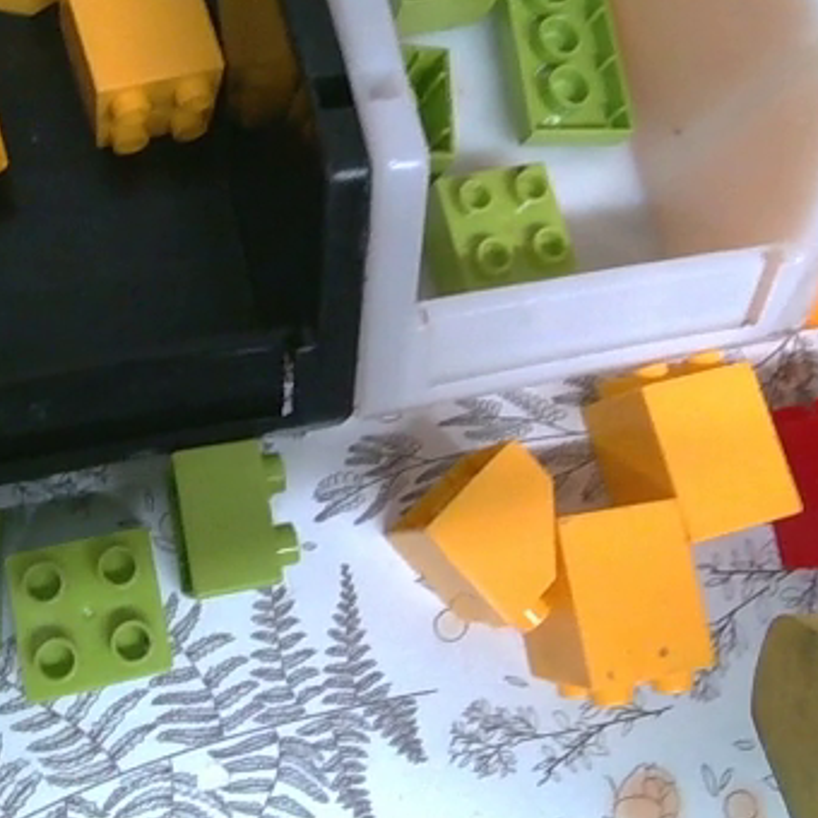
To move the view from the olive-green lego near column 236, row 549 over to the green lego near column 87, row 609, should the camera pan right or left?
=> Left.
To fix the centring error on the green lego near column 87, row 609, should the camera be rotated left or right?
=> Left.
